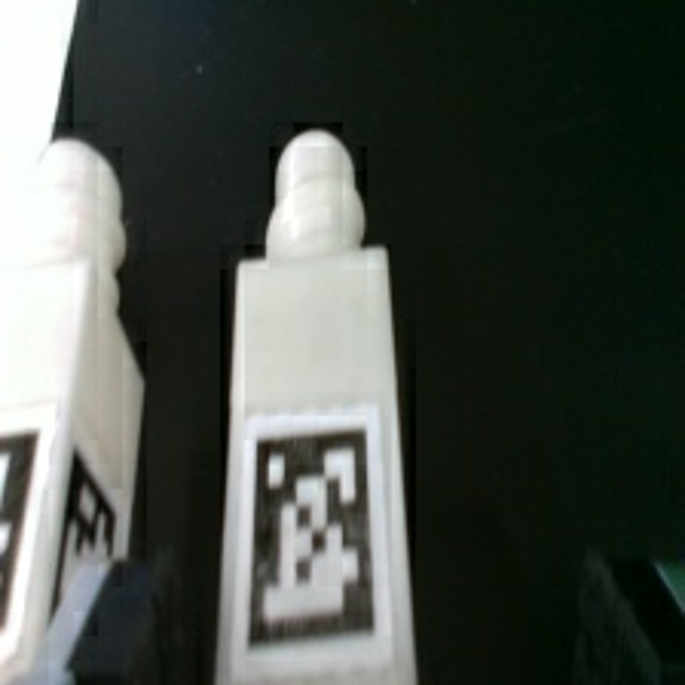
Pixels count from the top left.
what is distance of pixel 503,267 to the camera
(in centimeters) Maybe 13.1 centimeters.
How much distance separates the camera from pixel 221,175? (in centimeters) Somewhere near 14.3 centimeters.
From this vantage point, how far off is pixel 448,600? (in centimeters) That's 10.4 centimeters.
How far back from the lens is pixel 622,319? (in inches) Maybe 4.9 inches.
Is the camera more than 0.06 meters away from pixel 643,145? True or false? true
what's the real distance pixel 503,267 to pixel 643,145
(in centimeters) ~5.2 centimeters
